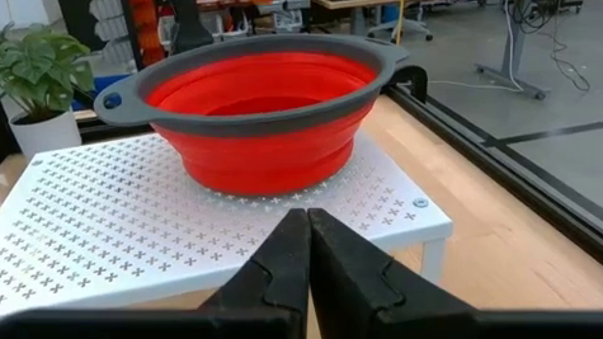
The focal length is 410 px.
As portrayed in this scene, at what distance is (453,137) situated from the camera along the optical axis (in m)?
0.63

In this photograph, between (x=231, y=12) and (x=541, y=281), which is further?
(x=231, y=12)

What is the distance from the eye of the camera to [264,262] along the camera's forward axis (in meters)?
0.07

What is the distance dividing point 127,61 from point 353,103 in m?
2.72

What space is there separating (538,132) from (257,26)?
169.5 cm

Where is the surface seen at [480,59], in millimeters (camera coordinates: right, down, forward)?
(1504, -938, 3563)

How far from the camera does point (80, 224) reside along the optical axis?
11.23 inches

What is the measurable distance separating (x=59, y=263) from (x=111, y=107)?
10.9 centimetres

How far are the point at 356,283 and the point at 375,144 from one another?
305mm

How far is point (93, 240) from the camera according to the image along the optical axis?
0.27 metres

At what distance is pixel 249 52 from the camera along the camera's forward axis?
0.39 m

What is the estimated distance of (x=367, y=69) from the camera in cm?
34.0

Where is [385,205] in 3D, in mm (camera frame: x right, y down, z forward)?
(57, 24, 290)

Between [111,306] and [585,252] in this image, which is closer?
[111,306]

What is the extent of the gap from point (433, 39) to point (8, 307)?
443.2 cm

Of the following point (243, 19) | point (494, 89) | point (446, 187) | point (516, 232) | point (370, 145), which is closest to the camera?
point (370, 145)

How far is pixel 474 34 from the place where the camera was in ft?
13.87

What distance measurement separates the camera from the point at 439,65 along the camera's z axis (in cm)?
348.8

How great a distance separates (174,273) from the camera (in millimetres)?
242

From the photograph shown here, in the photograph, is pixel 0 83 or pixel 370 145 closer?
pixel 370 145

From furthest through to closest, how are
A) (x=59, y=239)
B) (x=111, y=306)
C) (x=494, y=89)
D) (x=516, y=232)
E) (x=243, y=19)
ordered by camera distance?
1. (x=494, y=89)
2. (x=243, y=19)
3. (x=516, y=232)
4. (x=59, y=239)
5. (x=111, y=306)

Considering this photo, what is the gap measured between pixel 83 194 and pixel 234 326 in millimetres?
331

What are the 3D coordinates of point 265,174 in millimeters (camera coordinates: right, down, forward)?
(-25, 3, 279)
